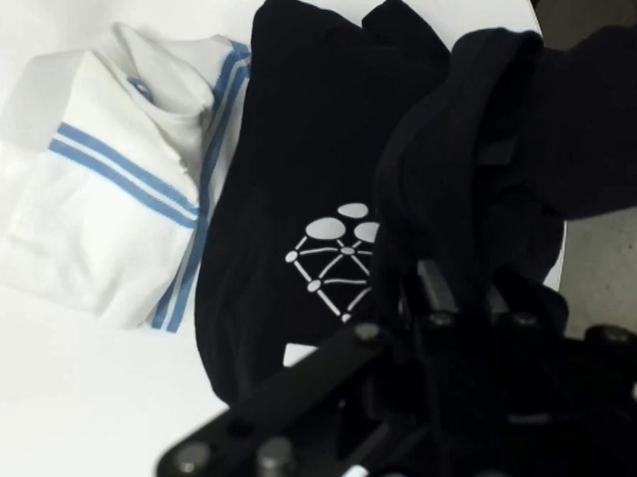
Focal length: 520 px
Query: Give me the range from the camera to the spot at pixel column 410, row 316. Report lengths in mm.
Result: Along the camera's viewing axis, the spot at pixel column 410, row 316 is 149 millimetres out.
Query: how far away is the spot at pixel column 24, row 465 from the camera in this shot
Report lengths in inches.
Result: Along the camera's viewing axis, the spot at pixel column 24, row 465 is 20.9 inches out.
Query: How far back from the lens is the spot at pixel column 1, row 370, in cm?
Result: The range from the camera to the spot at pixel column 1, row 370 is 50.3 centimetres.
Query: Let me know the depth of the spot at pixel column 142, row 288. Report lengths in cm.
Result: In this image, the depth of the spot at pixel column 142, row 288 is roughly 45.3 centimetres.
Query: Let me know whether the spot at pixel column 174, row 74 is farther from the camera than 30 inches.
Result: no
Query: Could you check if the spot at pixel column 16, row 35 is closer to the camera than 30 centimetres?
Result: no
